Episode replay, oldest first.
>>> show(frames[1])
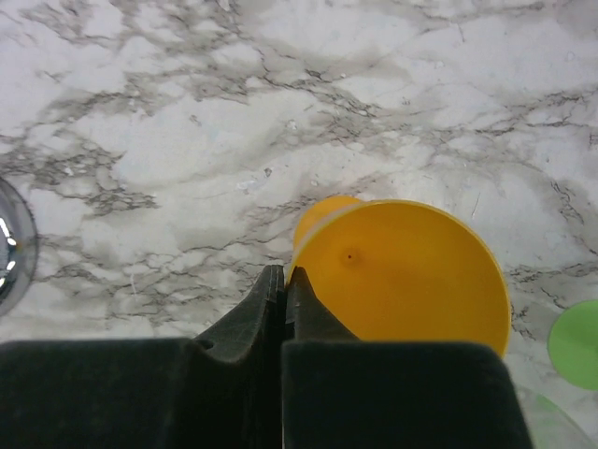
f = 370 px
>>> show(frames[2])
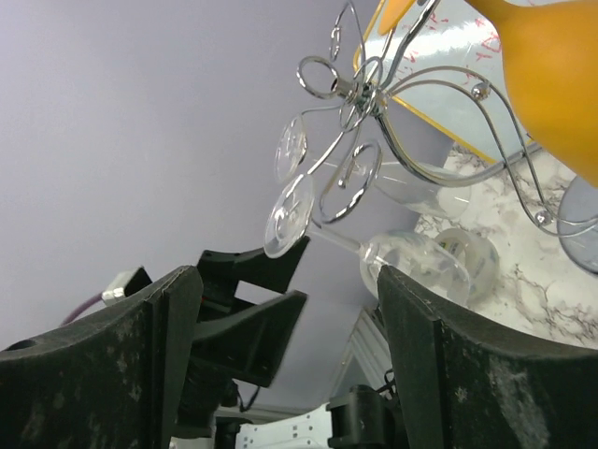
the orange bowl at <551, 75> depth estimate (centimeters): 17
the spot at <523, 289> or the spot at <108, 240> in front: spot at <523, 289>
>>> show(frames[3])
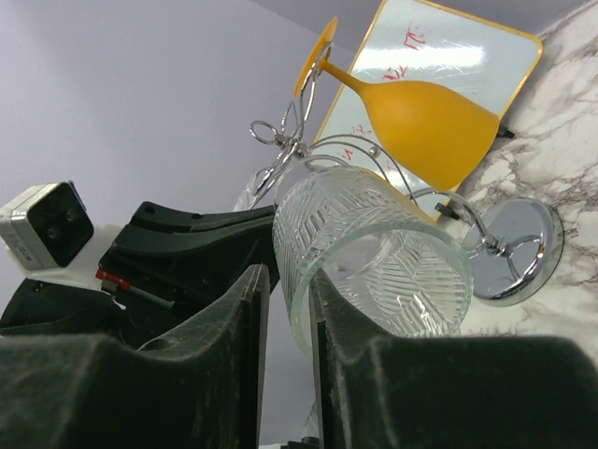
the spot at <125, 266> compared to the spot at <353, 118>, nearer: spot at <125, 266>
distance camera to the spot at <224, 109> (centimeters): 79
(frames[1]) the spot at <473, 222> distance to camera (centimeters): 30
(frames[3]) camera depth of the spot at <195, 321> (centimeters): 9
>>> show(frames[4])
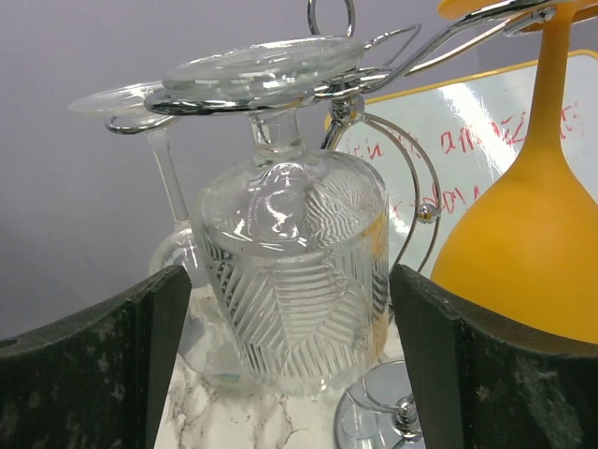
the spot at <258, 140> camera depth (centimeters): 11
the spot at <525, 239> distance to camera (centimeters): 14
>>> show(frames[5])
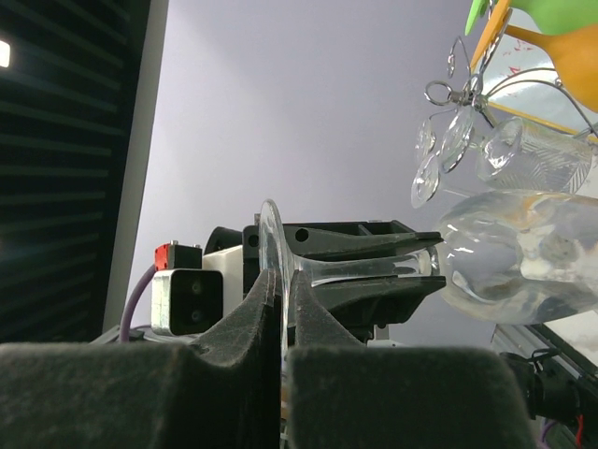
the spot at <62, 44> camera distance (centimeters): 203
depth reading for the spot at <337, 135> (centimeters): 84
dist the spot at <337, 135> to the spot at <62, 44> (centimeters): 202
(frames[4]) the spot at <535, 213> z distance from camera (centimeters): 14
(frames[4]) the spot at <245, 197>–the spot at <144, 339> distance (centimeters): 5
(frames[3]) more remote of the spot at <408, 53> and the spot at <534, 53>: spot at <408, 53>
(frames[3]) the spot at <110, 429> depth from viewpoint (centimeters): 4
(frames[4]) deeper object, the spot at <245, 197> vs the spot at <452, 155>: spot at <452, 155>
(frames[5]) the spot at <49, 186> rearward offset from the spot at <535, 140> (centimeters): 190
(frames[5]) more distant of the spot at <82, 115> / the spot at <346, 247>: spot at <82, 115>
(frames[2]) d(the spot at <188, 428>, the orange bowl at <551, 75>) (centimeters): 44
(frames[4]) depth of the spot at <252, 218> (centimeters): 11
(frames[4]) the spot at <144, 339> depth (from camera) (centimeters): 11
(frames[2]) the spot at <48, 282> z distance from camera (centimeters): 66
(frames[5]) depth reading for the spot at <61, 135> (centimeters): 218
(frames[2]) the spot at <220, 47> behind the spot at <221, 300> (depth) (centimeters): 23
